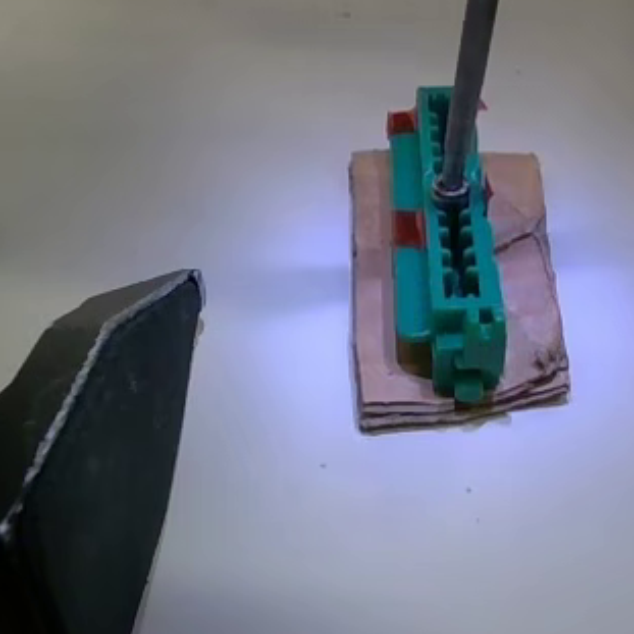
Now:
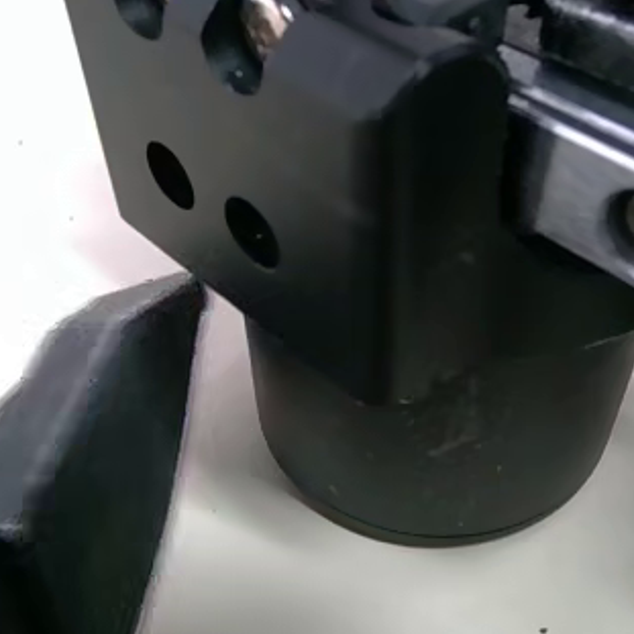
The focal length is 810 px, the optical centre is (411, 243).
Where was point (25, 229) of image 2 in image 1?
out of view
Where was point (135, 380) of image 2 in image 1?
on the gripper
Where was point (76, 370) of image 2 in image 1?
on the gripper
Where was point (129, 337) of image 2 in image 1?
on the gripper
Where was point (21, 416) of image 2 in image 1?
on the gripper
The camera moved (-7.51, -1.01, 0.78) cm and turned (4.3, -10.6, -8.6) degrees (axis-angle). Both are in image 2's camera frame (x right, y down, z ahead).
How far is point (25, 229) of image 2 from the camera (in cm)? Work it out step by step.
Match in image 1: out of view, so can't triangulate
Depth ~ 12.8 cm
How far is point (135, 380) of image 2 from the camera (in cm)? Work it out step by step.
Match in image 1: it moves with the camera, so can't triangulate
Depth ~ 7.6 cm
